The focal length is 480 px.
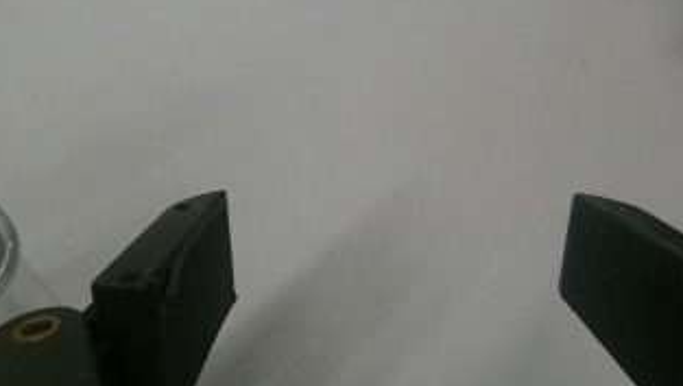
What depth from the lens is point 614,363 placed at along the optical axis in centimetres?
15.0

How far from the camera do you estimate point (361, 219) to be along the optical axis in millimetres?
160

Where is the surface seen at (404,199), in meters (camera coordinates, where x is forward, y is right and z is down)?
(0.168, 0.022, 0.002)

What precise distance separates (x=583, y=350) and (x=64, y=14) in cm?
22.1

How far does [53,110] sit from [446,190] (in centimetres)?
13.8

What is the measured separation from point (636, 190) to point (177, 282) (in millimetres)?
191

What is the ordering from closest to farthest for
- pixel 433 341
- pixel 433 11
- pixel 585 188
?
pixel 433 341
pixel 585 188
pixel 433 11

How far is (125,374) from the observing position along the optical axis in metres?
0.07

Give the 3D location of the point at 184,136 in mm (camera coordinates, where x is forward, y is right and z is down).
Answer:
(164, -54, -19)

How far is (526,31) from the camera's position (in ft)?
0.77

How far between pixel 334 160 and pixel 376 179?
1.6cm

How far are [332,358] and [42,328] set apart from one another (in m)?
0.08

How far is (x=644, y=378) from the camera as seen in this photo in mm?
79

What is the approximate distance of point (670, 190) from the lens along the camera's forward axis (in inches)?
7.75

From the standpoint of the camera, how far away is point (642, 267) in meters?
0.08

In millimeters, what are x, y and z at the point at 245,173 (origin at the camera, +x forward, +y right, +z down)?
(161, -32, -6)

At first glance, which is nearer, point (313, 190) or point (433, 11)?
point (313, 190)

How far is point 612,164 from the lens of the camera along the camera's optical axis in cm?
19.8

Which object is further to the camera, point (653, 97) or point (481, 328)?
point (653, 97)

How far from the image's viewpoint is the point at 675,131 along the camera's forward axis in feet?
0.71

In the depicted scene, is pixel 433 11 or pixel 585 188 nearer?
pixel 585 188

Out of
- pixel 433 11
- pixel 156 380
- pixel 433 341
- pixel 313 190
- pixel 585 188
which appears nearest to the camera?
pixel 156 380

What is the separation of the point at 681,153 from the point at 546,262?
102mm
